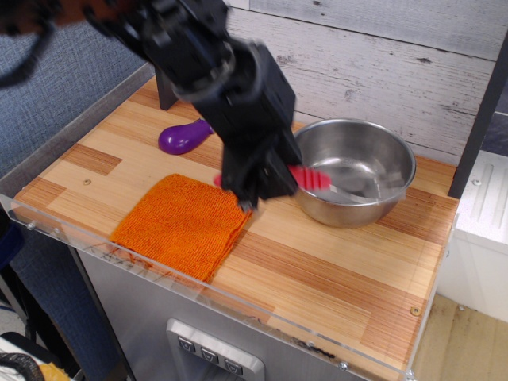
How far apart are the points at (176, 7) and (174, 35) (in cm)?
2.2
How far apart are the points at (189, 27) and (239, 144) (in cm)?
7.8
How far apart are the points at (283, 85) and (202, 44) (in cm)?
5.7
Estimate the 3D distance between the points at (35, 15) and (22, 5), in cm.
3.3
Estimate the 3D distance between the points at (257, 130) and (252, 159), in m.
0.019
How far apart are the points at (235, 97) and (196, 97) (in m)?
0.021
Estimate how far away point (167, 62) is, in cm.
25.3
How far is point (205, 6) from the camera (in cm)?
24.3
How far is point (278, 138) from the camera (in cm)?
33.1
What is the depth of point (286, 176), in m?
0.316
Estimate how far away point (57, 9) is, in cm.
18.9
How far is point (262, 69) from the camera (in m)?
0.258
